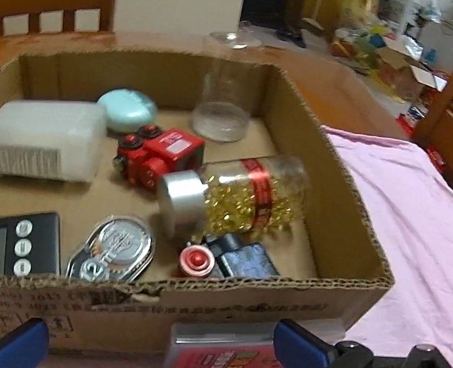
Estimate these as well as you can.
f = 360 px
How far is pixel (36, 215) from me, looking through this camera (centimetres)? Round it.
Maybe 20 cm.
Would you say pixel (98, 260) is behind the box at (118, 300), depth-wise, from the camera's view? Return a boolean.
True
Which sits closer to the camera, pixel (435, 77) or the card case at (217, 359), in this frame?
The card case at (217, 359).
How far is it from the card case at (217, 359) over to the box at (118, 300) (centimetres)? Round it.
It's about 6 cm.
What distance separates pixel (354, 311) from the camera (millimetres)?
161 mm, roughly.
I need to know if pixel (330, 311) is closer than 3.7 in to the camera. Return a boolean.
False
